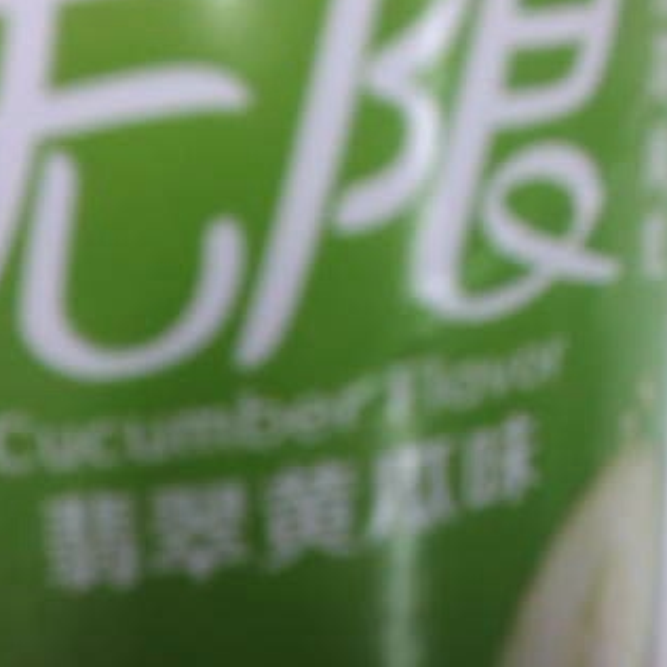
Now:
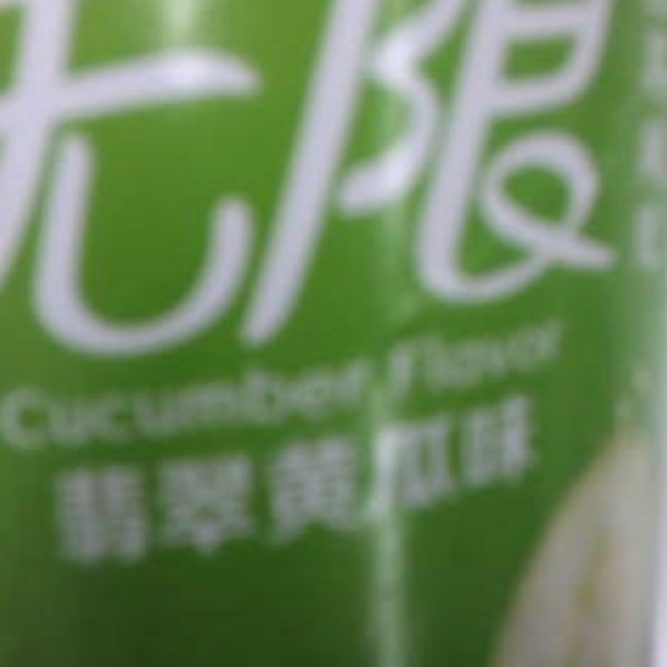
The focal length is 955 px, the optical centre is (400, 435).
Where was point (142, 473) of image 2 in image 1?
moved
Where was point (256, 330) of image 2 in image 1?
moved
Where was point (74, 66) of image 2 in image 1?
moved
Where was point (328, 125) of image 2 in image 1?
moved
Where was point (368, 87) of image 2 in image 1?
moved
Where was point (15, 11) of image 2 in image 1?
moved
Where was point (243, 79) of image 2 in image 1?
moved
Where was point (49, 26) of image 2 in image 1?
moved
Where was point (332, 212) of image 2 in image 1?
moved
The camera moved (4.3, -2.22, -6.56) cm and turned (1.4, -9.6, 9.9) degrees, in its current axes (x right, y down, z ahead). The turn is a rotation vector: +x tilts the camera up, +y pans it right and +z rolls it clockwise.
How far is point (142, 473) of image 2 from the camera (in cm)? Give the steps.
Same point in image 1: it moved, so can't triangulate
Estimated depth: about 5.5 cm
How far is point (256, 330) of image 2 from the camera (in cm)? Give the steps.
Same point in image 1: it moved, so can't triangulate
Estimated depth: about 5.4 cm
